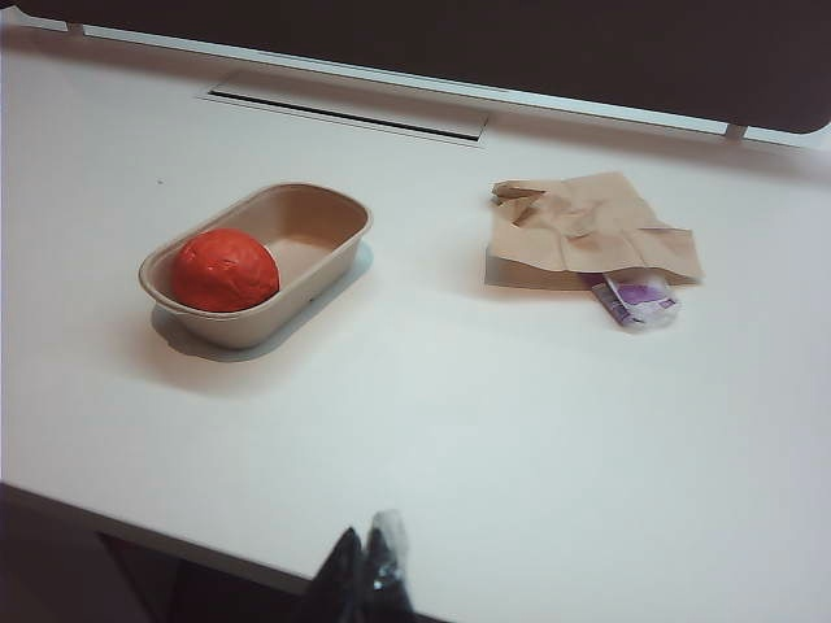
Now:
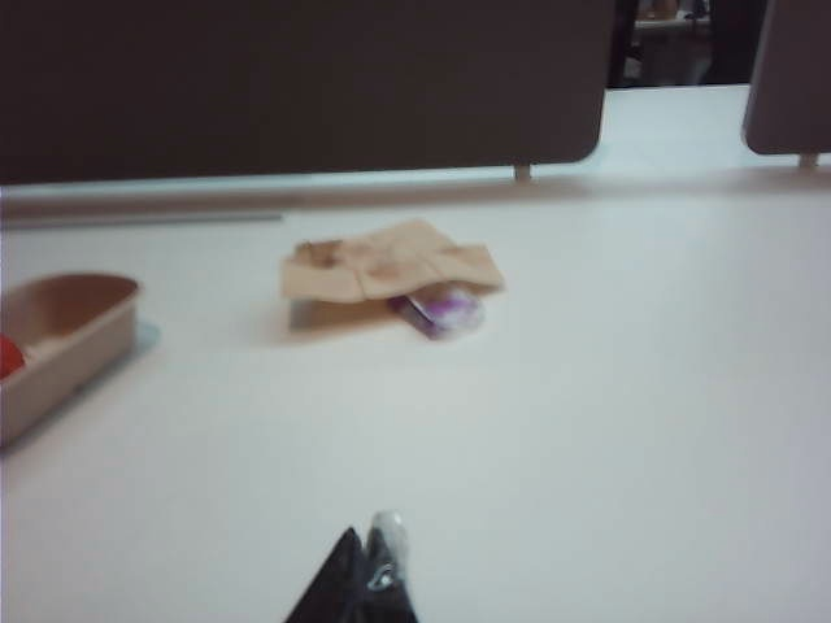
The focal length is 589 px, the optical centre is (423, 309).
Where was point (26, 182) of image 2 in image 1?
[242, 45]
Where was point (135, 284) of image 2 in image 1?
[366, 214]
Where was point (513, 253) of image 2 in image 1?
[714, 239]
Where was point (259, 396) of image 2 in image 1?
[460, 348]
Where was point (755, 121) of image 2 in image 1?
out of view
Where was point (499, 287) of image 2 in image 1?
[696, 281]
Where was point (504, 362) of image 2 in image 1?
[692, 372]
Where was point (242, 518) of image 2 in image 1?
[449, 468]
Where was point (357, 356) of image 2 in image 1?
[549, 327]
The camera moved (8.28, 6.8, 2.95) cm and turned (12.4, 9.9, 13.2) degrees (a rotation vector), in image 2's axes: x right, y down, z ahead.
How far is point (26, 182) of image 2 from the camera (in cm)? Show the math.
Match in image 1: (242, 45)
Lens distortion: small
Corrected for the turn = (242, 45) rotated by (-12.4, -9.9, -13.2) degrees = (96, 231)
Parallax in x = 96 - 26 = 70 px
Pixels from centre = 96 - 423 = -327 px
Depth = (focal length * move right - pixels from centre * move ahead) / parallax = (589 * 8.28 - (-327) * 2.95) / 70 = (4876.92 - (-964.65)) / 70 = 5841.57 / 70 = 83.5 cm
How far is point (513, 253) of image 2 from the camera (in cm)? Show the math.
Match in image 1: (714, 239)
Lens distortion: small
Corrected for the turn = (714, 239) rotated by (-12.4, -9.9, -13.2) degrees = (587, 318)
Parallax in x = 587 - 513 = 74 px
Pixels from centre = 587 - 423 = 164 px
Depth = (focal length * move right - pixels from centre * move ahead) / parallax = (589 * 8.28 - 164 * 2.95) / 74 = (4876.92 - 483.8) / 74 = 4393.12 / 74 = 59.4 cm
